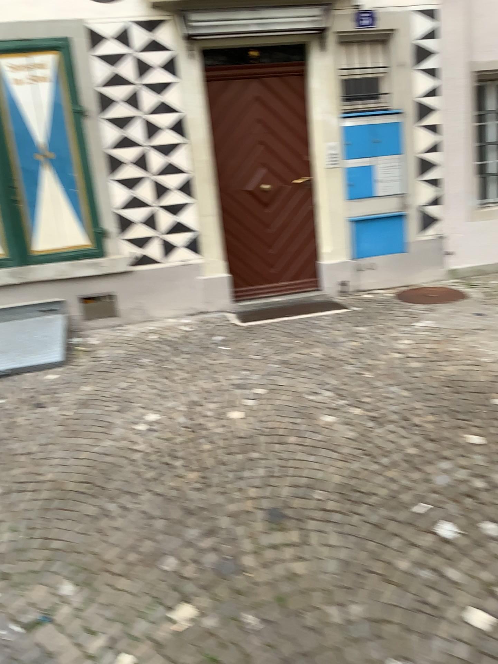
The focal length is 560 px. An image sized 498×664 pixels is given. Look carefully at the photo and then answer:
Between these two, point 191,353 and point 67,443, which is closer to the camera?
point 67,443

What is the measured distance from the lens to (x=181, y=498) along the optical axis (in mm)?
2610

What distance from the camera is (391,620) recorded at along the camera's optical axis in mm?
1833

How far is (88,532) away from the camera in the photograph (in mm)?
2453

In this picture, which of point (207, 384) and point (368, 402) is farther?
point (207, 384)

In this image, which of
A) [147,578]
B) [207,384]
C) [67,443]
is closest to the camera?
[147,578]

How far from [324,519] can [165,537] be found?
0.68 metres

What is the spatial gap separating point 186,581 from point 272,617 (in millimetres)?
379

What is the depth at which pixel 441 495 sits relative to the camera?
241 cm

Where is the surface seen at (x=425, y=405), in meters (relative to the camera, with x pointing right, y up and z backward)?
(1.02, -0.42, -3.20)

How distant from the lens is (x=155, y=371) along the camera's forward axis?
13.9ft

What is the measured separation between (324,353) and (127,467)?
1.81 m

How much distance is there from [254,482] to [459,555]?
967mm

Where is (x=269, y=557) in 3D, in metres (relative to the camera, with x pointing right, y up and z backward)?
(0.08, -0.88, -2.17)

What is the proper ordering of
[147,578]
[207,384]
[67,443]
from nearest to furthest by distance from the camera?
[147,578] < [67,443] < [207,384]

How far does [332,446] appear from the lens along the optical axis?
2886mm

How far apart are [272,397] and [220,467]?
0.81m

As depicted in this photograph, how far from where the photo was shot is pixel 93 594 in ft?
6.88

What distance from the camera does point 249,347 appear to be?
445 cm

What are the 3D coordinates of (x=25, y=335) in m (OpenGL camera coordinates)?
(-1.96, -0.03, -4.88)

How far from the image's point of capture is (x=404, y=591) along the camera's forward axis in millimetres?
1941

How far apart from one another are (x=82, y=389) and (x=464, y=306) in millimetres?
3304
